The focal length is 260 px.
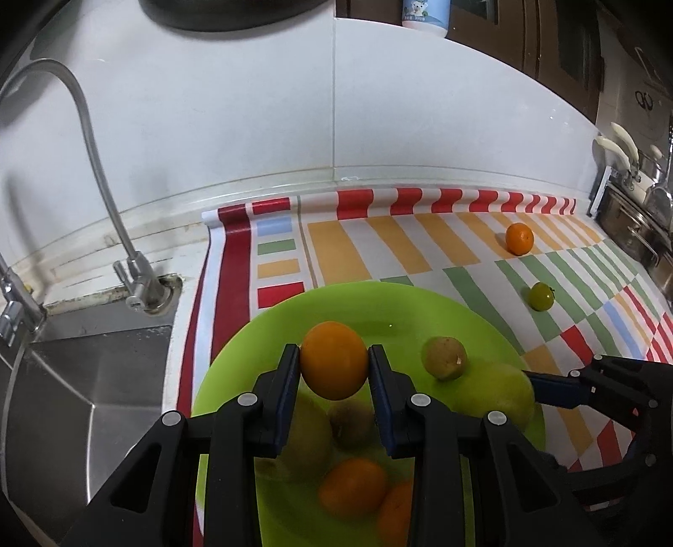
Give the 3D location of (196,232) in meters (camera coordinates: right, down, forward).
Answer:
(-0.165, -0.064, 0.276)

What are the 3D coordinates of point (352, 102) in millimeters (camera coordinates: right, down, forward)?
(20, -200, 230)

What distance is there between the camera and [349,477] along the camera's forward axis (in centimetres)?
9.3

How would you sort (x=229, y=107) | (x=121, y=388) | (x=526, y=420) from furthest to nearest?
1. (x=229, y=107)
2. (x=121, y=388)
3. (x=526, y=420)

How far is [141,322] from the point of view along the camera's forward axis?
0.700 ft

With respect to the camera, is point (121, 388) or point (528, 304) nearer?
point (121, 388)

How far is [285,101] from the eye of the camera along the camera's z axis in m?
0.215

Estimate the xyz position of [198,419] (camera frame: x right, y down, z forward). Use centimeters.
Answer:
(-4.5, 4.5, 6.9)

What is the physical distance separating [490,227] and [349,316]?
0.879 ft

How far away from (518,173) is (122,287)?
619mm

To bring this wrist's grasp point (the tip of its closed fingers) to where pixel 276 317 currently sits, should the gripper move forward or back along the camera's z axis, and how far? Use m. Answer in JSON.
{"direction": "forward", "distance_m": 0.047}

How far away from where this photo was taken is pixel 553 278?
0.238m

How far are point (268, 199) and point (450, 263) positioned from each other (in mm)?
208

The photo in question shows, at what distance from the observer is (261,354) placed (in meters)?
0.160

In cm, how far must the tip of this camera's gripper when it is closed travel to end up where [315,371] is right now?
2.6

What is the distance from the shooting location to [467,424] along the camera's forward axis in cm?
6.7

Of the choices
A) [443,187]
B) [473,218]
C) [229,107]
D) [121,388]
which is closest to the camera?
[121,388]

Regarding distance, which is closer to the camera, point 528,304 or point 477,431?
point 477,431

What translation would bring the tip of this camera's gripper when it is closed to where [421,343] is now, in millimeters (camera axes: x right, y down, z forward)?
(63, 6, 42)

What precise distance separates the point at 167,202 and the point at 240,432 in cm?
29.2

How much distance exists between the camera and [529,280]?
23.5cm

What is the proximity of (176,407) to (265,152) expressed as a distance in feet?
0.848

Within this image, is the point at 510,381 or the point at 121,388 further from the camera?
the point at 121,388

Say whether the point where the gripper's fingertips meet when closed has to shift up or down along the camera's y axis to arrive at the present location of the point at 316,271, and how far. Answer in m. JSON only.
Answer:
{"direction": "up", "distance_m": 0.049}

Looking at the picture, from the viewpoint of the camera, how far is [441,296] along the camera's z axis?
18.9cm

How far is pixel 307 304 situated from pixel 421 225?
0.196 meters

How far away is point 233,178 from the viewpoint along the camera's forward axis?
0.261 meters
